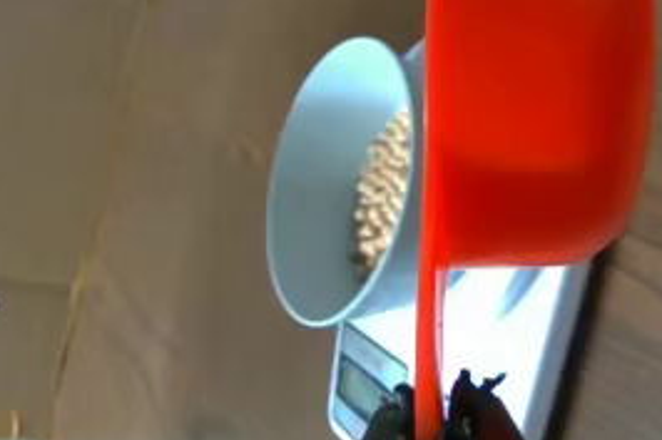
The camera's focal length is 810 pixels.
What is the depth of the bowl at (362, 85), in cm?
34.1
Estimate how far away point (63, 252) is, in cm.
103.2
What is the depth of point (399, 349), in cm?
37.9
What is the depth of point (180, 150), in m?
0.80
